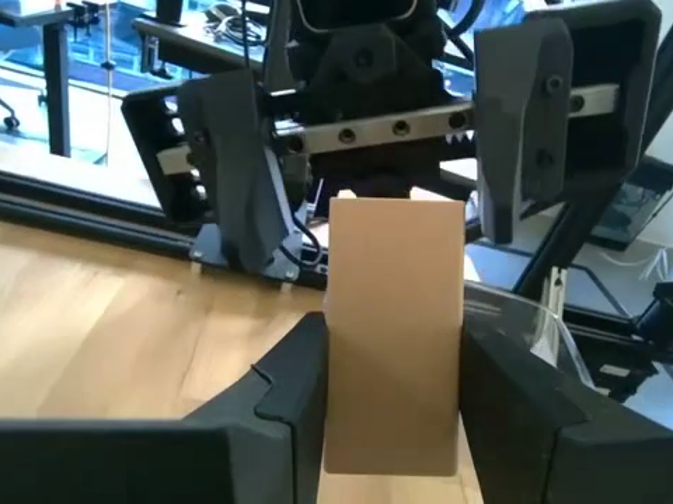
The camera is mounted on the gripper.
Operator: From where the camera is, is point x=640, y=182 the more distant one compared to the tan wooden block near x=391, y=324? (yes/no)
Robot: Yes
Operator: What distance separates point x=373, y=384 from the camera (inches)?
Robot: 4.2
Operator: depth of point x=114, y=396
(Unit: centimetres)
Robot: 38.6
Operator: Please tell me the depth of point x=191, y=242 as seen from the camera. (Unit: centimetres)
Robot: 55.8
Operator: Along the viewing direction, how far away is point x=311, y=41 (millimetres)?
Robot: 180
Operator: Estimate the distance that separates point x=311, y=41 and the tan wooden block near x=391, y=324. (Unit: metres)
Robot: 0.126
